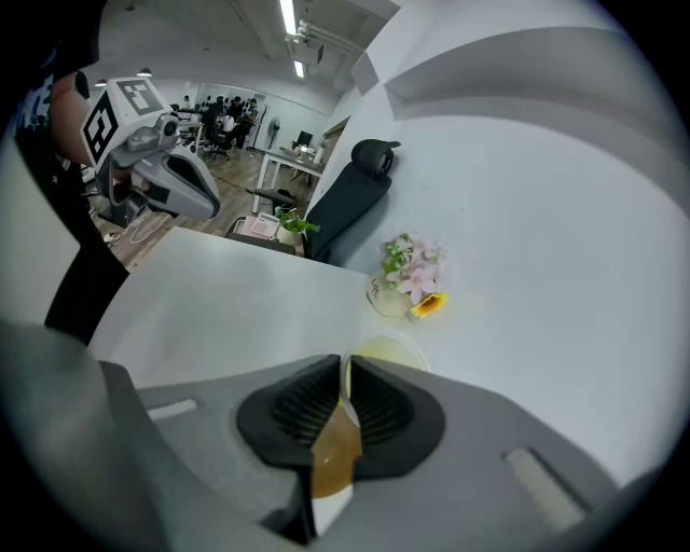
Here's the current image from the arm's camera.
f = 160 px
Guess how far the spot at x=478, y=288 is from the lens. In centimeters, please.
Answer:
27.0 centimeters
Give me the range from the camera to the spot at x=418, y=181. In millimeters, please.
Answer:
481 millimeters
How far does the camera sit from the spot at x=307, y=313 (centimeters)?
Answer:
28.5 centimeters
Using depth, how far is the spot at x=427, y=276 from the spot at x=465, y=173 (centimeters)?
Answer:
32.5 centimeters
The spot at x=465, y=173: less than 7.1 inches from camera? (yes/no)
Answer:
no
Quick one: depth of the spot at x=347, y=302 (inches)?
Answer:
13.9 inches
